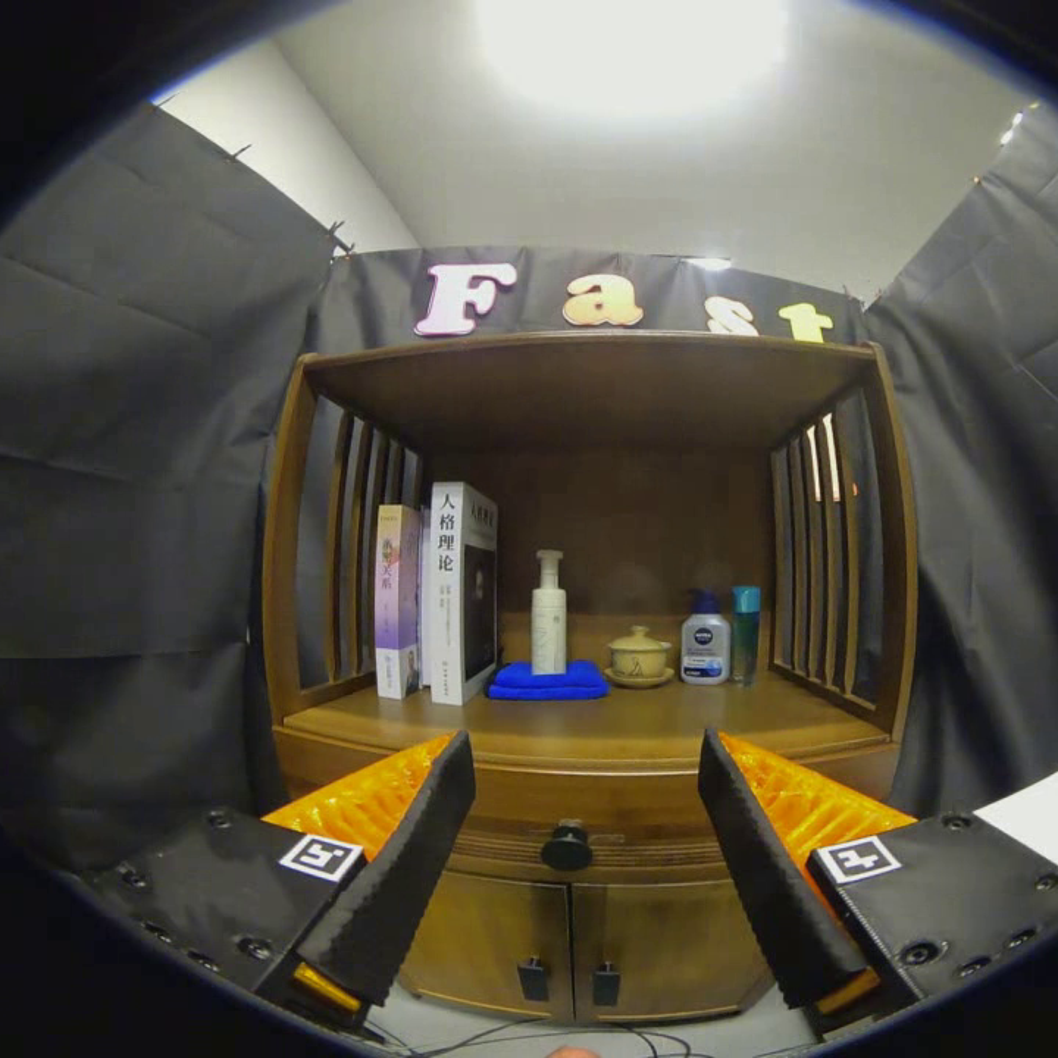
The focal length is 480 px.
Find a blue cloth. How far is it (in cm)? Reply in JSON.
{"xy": [578, 685], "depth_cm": 51.4}
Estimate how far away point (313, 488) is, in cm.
89.7
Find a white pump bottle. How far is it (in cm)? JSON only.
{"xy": [545, 600], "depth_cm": 57.7}
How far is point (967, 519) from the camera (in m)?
0.91
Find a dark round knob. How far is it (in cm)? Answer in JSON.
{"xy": [565, 850], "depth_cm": 27.4}
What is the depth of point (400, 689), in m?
0.47
